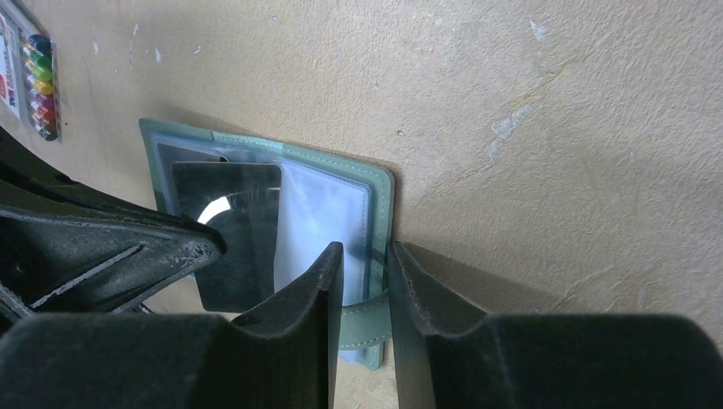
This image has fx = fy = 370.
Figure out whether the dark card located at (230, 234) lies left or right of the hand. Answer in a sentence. In this image, the dark card located at (230, 234) sits on the gripper's left.
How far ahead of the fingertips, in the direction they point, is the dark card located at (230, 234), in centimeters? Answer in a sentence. The along-axis distance from the fingertips to the dark card located at (230, 234) works out to 2.9 cm.
